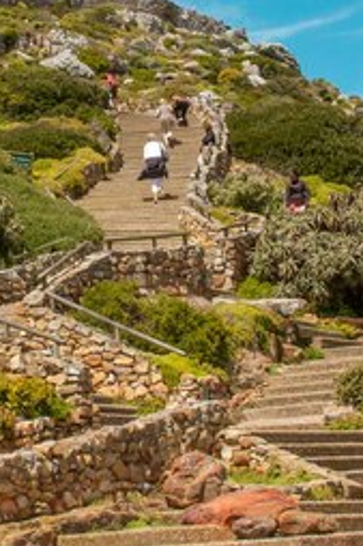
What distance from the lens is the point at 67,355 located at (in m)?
20.0

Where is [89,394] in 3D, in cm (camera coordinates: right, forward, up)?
(-117, 1800, -152)

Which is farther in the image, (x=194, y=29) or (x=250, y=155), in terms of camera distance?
(x=194, y=29)

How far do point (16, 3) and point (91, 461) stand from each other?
58.9 m

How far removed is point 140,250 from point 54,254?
1.54 metres

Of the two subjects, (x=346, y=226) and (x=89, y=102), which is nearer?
(x=346, y=226)

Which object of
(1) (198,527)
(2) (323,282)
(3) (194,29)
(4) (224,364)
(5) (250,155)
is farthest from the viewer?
(3) (194,29)

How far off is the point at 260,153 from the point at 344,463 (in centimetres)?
2507

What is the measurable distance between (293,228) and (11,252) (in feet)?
18.7

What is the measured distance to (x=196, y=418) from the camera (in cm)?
1722

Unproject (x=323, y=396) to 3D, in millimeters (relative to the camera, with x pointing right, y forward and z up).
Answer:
(2010, 20411, -1743)

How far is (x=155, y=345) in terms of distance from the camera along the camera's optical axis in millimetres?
20922

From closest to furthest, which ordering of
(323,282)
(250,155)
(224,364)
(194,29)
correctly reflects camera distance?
1. (224,364)
2. (323,282)
3. (250,155)
4. (194,29)

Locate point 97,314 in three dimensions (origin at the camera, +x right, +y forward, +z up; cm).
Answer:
(-126, 2129, -62)

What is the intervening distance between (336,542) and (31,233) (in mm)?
14215

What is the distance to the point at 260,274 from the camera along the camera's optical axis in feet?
89.4

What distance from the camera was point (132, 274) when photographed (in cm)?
2480

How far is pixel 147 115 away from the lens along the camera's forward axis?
48738 millimetres

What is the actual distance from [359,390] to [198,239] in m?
9.14

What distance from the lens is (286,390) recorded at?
21081mm

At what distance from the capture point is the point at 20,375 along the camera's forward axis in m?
18.3

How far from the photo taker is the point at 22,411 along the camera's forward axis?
16613 mm

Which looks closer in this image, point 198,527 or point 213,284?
point 198,527
